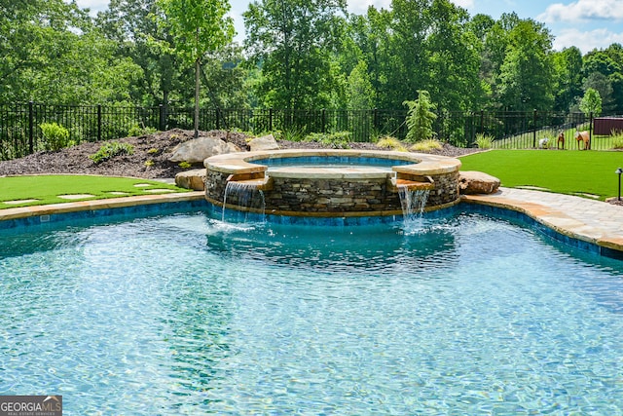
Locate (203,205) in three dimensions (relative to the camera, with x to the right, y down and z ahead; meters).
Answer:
(-2.03, -0.06, 11.50)

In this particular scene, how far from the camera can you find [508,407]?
4.04m

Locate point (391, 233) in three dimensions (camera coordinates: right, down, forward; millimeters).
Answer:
(1223, 386, 9297)

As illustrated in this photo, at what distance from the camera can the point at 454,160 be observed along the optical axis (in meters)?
11.8

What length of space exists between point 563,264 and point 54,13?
2752 centimetres

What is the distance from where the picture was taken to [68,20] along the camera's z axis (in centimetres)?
2930

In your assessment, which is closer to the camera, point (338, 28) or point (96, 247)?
point (96, 247)

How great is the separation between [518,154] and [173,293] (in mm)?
14129

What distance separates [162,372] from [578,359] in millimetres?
3238

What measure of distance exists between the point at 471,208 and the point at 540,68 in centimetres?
4575

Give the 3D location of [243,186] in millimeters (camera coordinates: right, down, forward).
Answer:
(-1123, -356, 10133)

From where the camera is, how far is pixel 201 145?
14695mm

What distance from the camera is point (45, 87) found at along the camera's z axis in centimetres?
2519

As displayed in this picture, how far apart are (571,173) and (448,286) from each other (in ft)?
28.6

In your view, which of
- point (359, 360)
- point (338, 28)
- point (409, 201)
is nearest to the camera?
point (359, 360)

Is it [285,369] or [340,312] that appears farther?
[340,312]

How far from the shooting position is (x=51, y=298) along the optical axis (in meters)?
6.20

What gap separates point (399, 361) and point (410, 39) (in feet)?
136

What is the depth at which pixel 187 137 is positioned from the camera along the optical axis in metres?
16.3

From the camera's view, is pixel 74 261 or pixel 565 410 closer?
pixel 565 410

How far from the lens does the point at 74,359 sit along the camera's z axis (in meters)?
4.73

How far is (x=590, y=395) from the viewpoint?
423cm

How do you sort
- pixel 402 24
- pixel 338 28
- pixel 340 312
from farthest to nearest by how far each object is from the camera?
1. pixel 402 24
2. pixel 338 28
3. pixel 340 312
